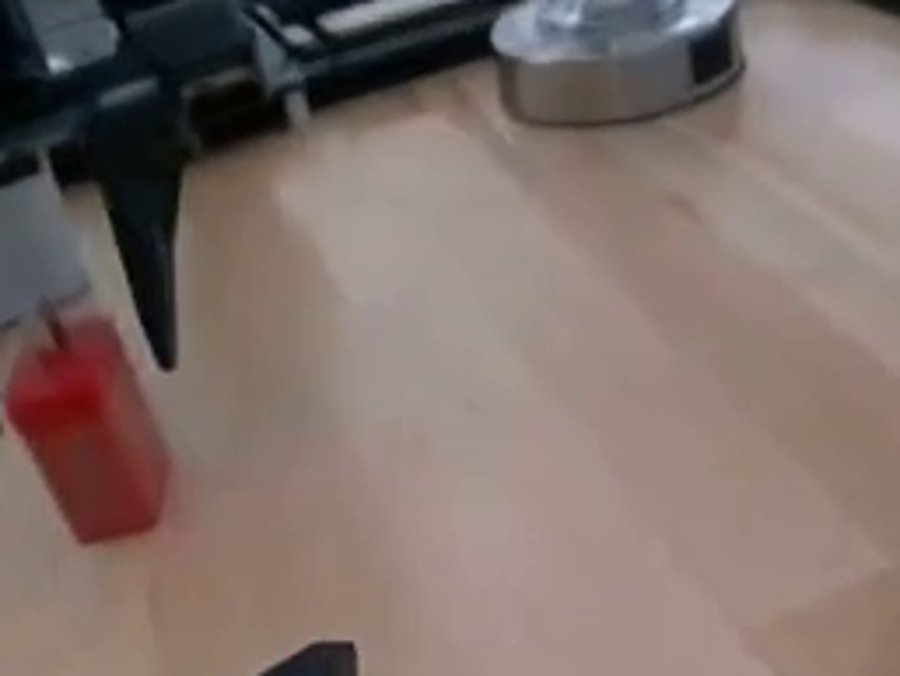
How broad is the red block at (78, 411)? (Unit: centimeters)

Approximately 3.8 cm

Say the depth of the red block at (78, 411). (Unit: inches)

Approximately 13.0 in

